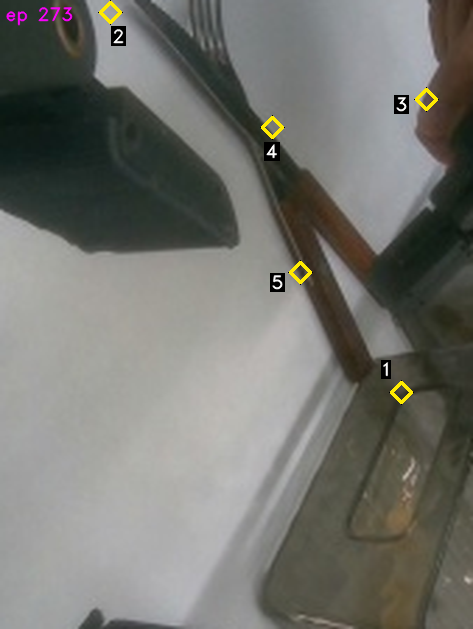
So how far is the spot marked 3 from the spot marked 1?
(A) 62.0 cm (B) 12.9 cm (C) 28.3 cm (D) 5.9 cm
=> B
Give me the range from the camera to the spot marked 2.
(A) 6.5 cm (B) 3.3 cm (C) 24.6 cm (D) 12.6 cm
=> C
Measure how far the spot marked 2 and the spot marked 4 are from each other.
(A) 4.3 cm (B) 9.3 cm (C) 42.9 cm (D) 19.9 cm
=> B
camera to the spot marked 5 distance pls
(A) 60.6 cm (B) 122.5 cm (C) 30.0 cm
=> C
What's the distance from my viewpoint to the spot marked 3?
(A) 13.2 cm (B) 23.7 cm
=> B
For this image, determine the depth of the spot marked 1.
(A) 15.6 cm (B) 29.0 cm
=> B
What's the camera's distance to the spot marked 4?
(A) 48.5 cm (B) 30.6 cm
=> B
